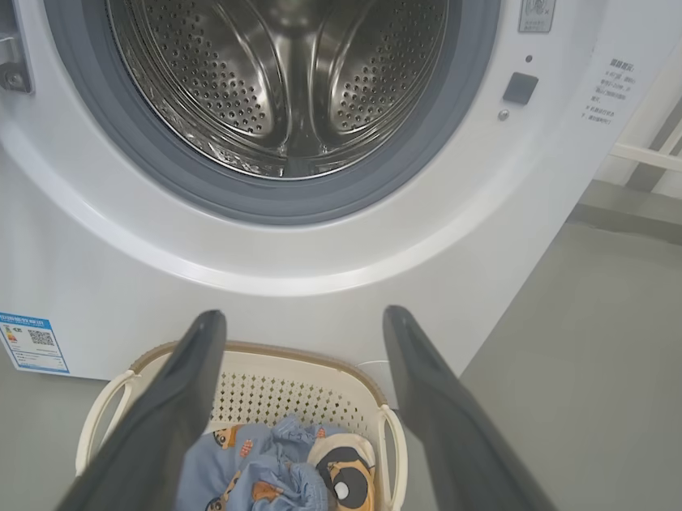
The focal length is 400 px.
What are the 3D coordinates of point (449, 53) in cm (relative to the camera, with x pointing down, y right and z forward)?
(-15.1, 8.1, 30.1)

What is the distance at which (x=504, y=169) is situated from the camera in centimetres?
35.3

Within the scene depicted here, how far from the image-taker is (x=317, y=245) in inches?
15.57

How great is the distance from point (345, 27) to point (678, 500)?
2.433ft

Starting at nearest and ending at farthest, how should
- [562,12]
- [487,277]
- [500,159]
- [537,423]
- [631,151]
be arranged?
1. [562,12]
2. [500,159]
3. [487,277]
4. [537,423]
5. [631,151]

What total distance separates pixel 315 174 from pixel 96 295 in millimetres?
255

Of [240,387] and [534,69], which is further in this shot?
[240,387]

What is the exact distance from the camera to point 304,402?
48.3 centimetres

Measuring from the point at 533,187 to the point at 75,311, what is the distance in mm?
462

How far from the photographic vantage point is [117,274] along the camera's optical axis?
1.235ft

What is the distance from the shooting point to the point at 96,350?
17.40 inches

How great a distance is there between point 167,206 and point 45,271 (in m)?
0.142

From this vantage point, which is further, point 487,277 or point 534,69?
point 487,277

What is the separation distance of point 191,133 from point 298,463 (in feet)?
1.075

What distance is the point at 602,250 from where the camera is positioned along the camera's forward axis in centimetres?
114.0

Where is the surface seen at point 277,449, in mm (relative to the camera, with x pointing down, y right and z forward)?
(211, -68, 433)

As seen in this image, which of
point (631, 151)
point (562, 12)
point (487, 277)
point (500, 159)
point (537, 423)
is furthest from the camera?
point (631, 151)

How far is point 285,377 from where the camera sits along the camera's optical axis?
1.527 ft

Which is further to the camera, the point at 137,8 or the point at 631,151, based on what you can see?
the point at 631,151

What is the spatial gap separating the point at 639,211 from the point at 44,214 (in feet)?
4.932

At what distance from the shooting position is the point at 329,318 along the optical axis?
0.435 m

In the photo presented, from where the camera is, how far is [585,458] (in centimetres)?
58.5

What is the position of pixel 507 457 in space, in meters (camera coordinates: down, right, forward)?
(0.033, 0.027, 0.067)
